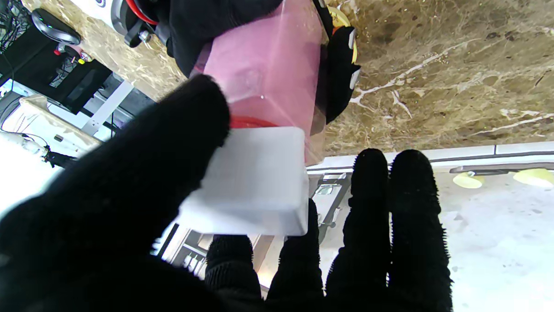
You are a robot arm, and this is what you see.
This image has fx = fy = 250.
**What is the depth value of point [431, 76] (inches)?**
14.0 in.

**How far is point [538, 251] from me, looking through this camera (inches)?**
11.6 in.

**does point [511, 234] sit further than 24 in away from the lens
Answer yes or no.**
No.

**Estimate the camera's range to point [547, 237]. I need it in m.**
0.299 m.

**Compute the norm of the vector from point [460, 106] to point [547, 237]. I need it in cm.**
20.3 cm.

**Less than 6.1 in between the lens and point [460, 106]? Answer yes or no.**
No.

